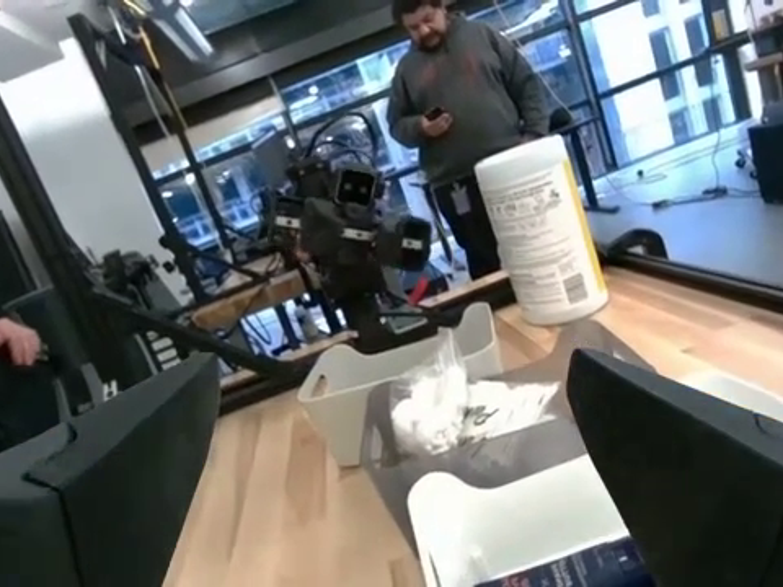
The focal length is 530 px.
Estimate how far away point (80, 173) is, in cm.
251.8
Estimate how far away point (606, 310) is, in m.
0.63
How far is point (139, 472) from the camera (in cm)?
7.5
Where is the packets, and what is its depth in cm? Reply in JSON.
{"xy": [451, 400], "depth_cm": 41.7}
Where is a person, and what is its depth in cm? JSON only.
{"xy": [465, 98], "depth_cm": 214.0}
